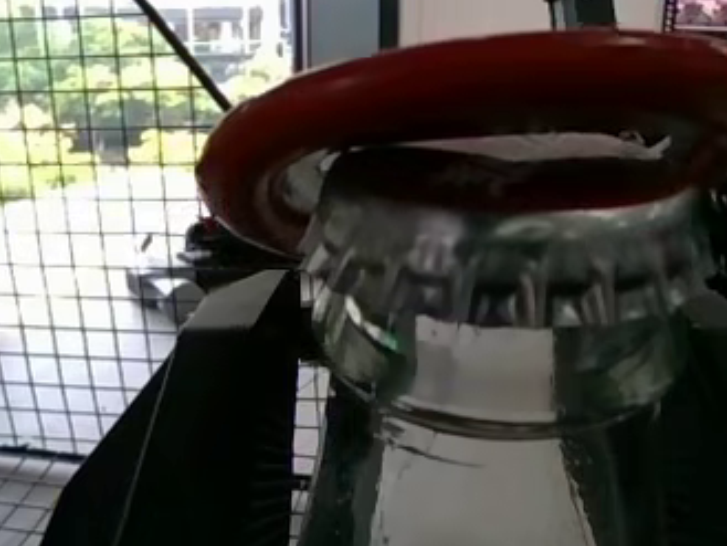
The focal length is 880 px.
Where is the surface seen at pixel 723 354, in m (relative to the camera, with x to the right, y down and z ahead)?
(0.032, 0.007, 0.077)

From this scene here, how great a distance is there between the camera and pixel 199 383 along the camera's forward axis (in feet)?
0.246

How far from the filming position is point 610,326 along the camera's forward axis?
0.070m

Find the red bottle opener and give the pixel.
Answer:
(493, 113)

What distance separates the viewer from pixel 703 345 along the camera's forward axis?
0.258ft

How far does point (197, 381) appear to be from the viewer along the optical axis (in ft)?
0.246

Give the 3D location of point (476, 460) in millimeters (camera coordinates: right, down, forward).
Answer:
(10, 16, 77)

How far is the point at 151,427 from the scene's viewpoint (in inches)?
2.83

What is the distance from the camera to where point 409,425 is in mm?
77

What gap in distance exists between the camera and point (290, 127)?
0.205 feet

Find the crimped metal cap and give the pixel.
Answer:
(502, 257)

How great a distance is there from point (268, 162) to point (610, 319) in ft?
0.098

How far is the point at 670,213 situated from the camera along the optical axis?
0.224 ft
